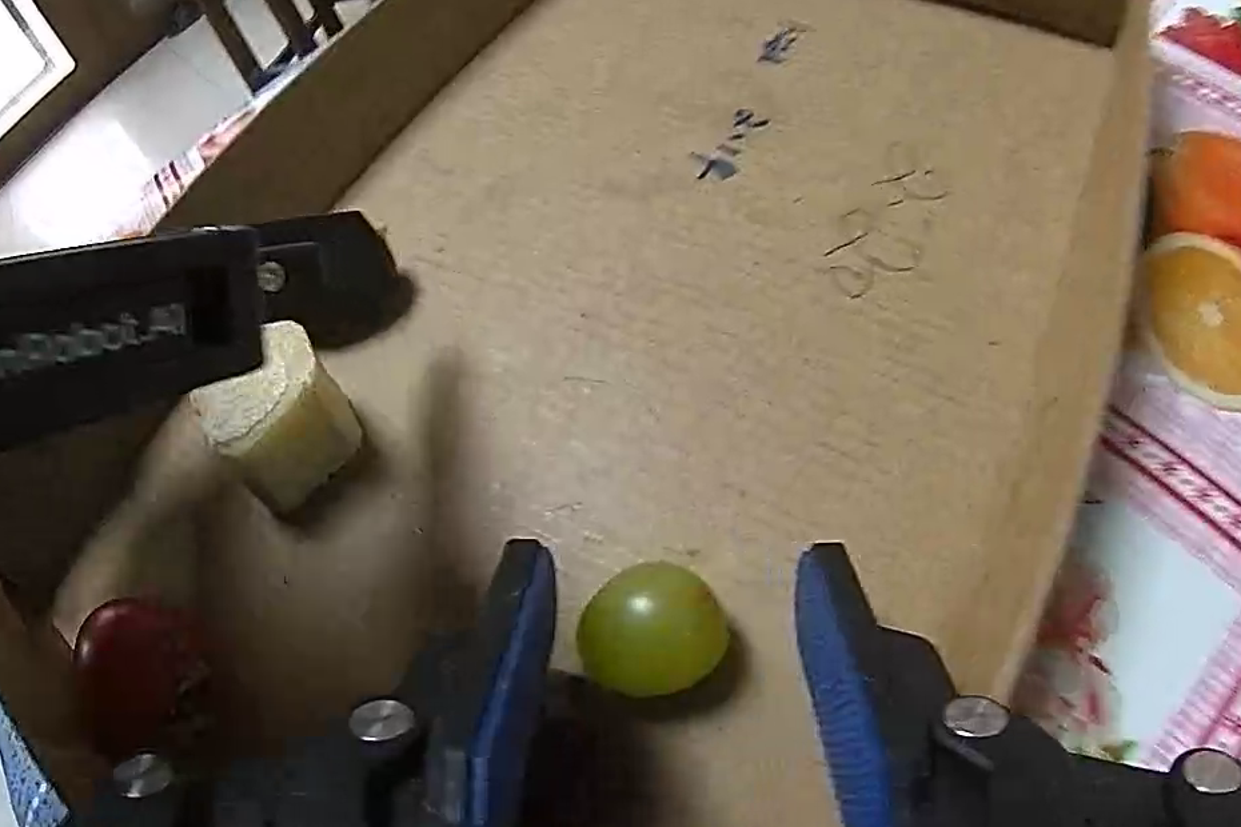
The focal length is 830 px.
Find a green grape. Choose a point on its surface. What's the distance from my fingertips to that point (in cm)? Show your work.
Where the fingertips would meet: at (675, 580), depth: about 12.9 cm
Green grape: at (650, 635), depth: about 11.7 cm
Forward = object depth - fingertip depth = 11.7 - 12.9 = -1.2 cm
Right of the fingertips: about -0.4 cm
Down from the fingertips: about 0.5 cm
Distance = sqrt(forward^2 + right^2 + down^2) = sqrt((-1.2)^2 + (-0.4)^2 + 0.5^2) = 1.4 cm
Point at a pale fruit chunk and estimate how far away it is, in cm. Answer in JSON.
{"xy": [287, 424], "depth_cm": 15.3}
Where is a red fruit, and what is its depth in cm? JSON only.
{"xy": [139, 654], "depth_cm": 12.6}
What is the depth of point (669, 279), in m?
0.186
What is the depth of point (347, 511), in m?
0.165
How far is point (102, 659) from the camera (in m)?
0.124
